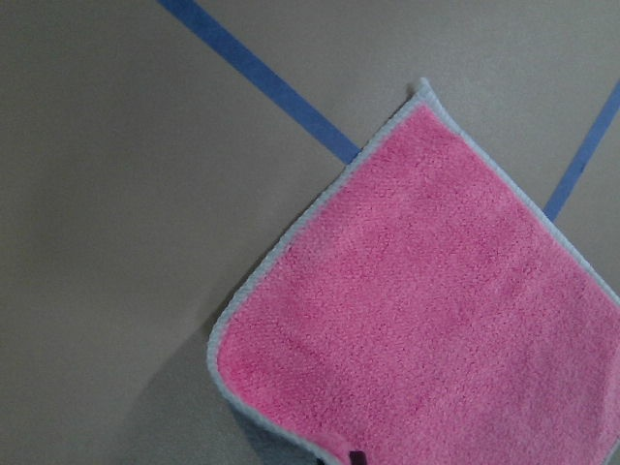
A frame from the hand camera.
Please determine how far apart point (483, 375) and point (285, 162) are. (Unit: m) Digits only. 0.150
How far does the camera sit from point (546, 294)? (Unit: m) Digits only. 0.262
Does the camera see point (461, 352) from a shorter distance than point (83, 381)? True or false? False.
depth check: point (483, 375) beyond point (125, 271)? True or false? True.
